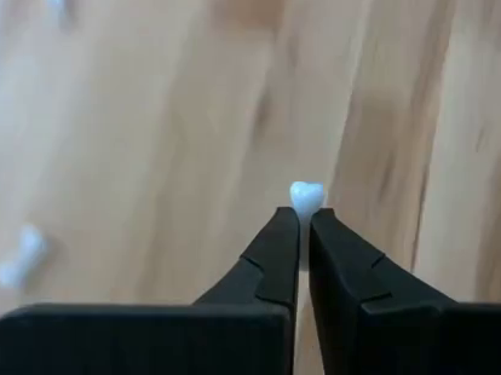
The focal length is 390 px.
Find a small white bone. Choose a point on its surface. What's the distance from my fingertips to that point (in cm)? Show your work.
Where the fingertips would meet: pixel (303, 228), depth ~ 11.0 cm
Small white bone: pixel (13, 272), depth ~ 16.6 cm
Ahead = object depth - fingertip depth = 16.6 - 11.0 = 5.6 cm
Right of the fingertips ~ -11.8 cm
Down from the fingertips ~ 2.9 cm
Distance = sqrt(ahead**2 + right**2 + down**2) = sqrt(5.6**2 + (-11.8)**2 + 2.9**2) = 13.4 cm
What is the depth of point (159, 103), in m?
0.187
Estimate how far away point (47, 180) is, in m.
0.176
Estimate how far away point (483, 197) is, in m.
0.177
